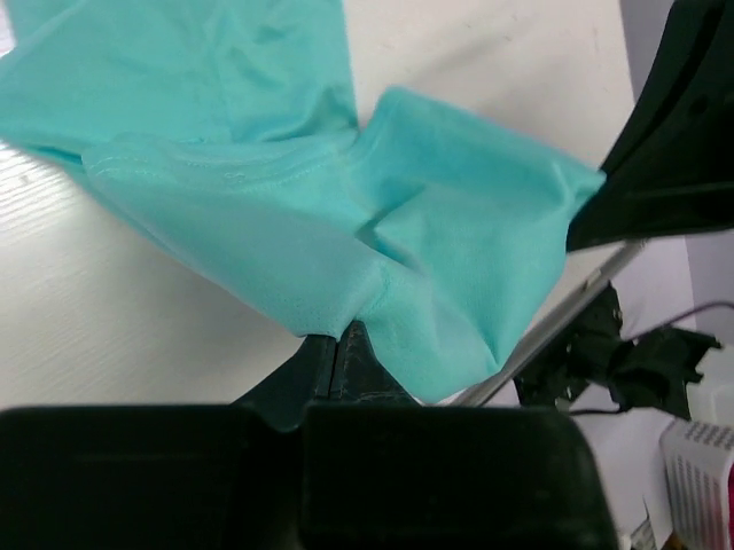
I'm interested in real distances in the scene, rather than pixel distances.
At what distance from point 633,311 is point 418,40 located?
0.499 meters

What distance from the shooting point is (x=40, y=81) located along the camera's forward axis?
10.06 inches

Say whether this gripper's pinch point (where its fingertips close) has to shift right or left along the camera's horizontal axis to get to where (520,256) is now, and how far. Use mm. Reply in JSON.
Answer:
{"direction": "right", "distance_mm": 84}

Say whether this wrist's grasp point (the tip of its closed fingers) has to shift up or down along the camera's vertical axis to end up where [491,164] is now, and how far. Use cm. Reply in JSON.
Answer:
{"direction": "up", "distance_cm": 8.0}

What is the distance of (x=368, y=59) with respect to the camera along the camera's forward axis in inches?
14.22

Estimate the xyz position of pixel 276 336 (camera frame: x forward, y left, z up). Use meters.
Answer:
(0.357, 0.064, -0.045)

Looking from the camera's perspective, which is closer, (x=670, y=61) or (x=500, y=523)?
(x=500, y=523)

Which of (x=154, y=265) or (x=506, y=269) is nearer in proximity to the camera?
(x=506, y=269)

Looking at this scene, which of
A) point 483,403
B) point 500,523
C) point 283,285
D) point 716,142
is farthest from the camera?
point 483,403

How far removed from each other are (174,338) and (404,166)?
198mm

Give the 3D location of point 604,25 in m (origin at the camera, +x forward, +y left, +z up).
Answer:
(0.513, -0.285, 0.293)

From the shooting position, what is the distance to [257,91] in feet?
1.052

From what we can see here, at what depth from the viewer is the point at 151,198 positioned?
247mm

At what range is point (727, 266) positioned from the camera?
0.653 meters

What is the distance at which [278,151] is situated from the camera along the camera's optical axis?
11.20 inches

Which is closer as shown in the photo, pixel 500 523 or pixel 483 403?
pixel 500 523

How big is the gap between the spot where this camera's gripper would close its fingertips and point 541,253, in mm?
122

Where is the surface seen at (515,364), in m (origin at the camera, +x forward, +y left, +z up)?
(0.520, -0.182, -0.099)

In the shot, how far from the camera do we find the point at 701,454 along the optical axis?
27.86 inches

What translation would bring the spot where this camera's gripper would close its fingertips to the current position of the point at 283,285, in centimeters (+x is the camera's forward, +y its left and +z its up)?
(1.8, 2.2, 1.4)

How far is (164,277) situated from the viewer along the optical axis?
30.6cm

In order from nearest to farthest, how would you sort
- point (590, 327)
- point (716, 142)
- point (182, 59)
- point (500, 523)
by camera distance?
1. point (500, 523)
2. point (716, 142)
3. point (182, 59)
4. point (590, 327)

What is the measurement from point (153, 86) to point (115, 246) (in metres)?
0.106

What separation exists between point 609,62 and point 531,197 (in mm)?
425

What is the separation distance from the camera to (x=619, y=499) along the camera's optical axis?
0.717 metres

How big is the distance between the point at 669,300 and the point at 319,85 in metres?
0.647

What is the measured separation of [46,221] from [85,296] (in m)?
0.050
